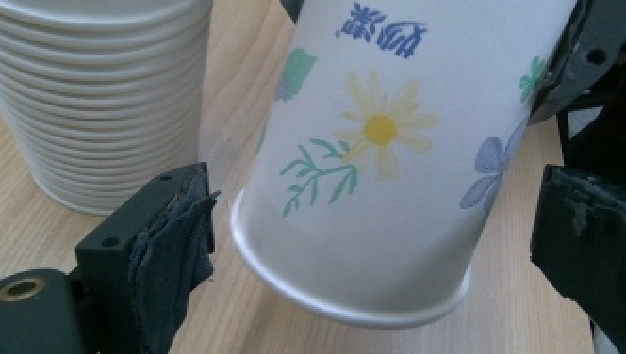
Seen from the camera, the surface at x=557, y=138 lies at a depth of 0.305 meters.
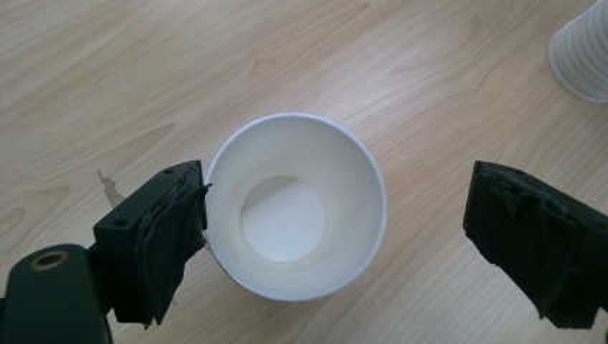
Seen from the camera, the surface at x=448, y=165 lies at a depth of 0.219 meters.
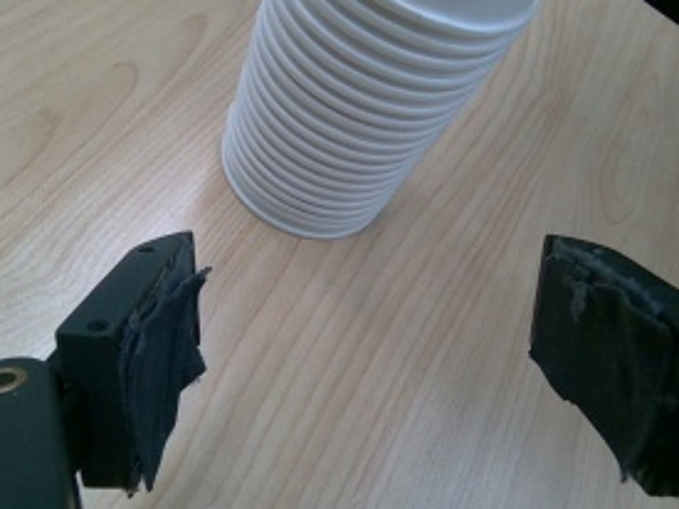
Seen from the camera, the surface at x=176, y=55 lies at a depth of 0.231 meters.
